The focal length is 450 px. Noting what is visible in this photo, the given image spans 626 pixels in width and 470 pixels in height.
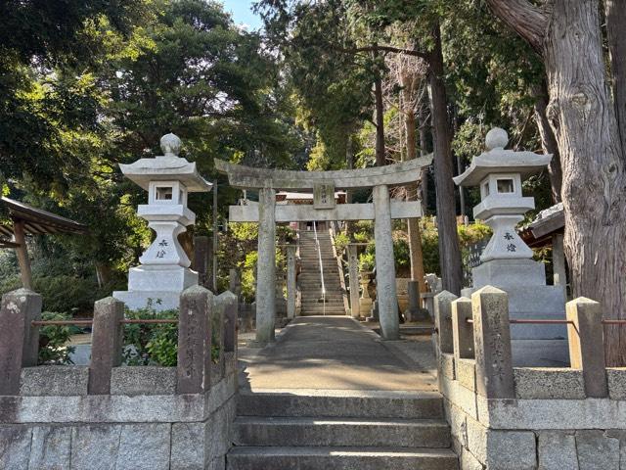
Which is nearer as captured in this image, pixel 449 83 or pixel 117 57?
pixel 449 83

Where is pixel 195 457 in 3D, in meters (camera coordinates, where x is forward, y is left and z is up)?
(4.06, 1.06, -2.00)

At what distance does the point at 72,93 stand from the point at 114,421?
972cm

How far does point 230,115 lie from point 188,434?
16.5 meters

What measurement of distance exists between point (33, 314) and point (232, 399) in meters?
2.26

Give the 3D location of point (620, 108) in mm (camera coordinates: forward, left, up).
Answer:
(7359, -5008, 2062)

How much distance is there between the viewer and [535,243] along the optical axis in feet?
41.6

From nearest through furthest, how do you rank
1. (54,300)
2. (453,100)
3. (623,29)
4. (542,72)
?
(623,29), (542,72), (453,100), (54,300)

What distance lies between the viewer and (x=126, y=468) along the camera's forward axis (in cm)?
408

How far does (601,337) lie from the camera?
13.3 ft

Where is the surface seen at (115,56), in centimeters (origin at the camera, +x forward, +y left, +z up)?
(1357, 592, 536)

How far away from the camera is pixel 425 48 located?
1162cm

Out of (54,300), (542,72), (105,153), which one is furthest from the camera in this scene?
(54,300)

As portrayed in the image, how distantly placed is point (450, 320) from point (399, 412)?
1.26 meters

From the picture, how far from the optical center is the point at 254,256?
70.5 feet

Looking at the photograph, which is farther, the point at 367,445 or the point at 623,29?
the point at 623,29

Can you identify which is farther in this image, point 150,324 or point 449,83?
point 449,83

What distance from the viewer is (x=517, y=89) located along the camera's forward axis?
10398 mm

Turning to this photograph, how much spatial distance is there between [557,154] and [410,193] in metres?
9.56

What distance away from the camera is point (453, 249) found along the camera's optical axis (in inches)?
445

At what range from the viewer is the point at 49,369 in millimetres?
4238

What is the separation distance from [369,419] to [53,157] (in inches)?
386

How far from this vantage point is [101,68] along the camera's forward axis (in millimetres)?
13203
